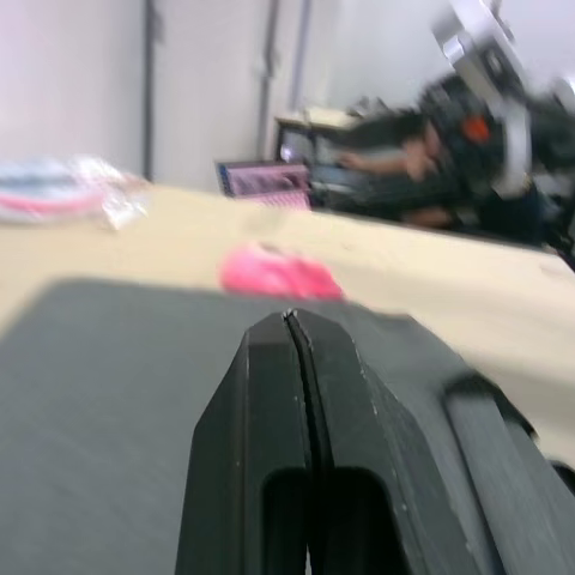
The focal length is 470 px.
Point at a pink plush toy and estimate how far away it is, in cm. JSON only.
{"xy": [260, 270], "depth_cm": 41.5}
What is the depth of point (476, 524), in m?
0.18
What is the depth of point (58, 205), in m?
0.56
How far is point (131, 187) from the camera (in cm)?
72.4
